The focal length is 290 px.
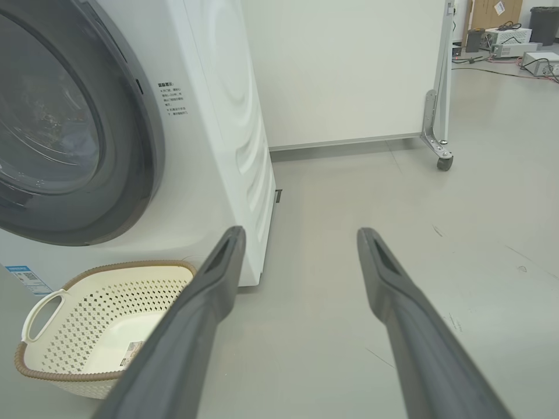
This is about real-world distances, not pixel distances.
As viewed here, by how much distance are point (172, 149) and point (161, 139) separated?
0.024 metres

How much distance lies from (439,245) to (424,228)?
7.2 centimetres

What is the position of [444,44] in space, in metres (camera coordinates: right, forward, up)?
(0.530, 0.887, 0.532)

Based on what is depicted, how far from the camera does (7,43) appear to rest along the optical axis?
34.5 centimetres

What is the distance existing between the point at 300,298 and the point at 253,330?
0.123m

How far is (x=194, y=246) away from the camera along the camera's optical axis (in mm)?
571

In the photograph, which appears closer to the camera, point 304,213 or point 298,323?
point 298,323

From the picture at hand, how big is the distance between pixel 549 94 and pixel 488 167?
0.968 metres

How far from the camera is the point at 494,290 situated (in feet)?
1.888

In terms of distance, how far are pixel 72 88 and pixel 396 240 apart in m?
0.722

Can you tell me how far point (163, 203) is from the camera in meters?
0.509

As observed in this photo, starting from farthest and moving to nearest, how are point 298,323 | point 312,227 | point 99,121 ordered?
point 312,227 > point 298,323 > point 99,121

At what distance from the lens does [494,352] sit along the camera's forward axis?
18.89 inches

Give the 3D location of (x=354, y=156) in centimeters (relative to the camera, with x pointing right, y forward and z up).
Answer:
(29.6, 113.4, 21.0)

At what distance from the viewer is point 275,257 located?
0.749 metres

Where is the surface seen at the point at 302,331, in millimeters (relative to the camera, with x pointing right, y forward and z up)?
(45, 568, -243)

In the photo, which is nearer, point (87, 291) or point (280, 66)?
point (87, 291)

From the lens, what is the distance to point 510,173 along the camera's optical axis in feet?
2.933

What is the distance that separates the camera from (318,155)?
118.7cm

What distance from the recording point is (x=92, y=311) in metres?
0.605

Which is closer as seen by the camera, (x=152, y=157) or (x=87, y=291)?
(x=152, y=157)

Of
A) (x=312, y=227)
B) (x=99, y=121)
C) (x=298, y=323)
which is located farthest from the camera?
(x=312, y=227)

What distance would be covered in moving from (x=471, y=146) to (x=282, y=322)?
99.4 cm
